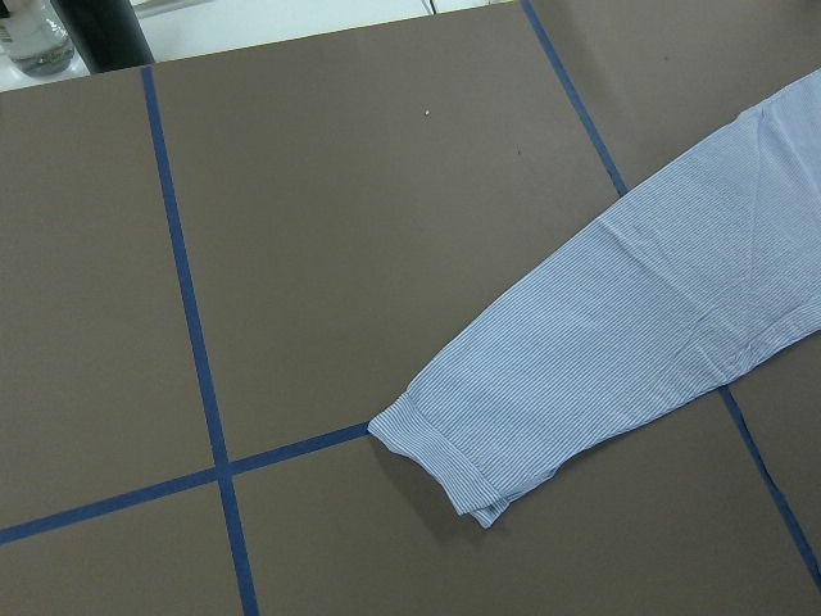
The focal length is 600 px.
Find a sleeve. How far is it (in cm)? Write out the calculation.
Pixel: (690, 281)
Endpoints: (581, 231), (695, 396)
Apparent size = √((695 − 581)² + (396 − 231)²) = 201 px
True size ≈ 16.9 cm
Distance = focal length × true size ÷ apparent size = 600 × 16.9 ÷ 201 = 50.4 cm
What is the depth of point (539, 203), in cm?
54.9
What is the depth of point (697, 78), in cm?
62.2
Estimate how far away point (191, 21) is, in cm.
71.5
